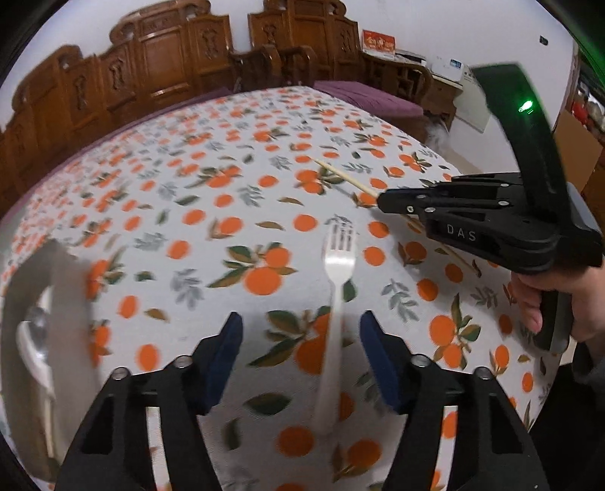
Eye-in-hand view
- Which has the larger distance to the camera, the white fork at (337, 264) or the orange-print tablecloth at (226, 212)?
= orange-print tablecloth
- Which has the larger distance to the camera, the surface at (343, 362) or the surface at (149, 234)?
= surface at (149, 234)
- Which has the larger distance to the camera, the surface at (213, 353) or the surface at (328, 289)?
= surface at (328, 289)
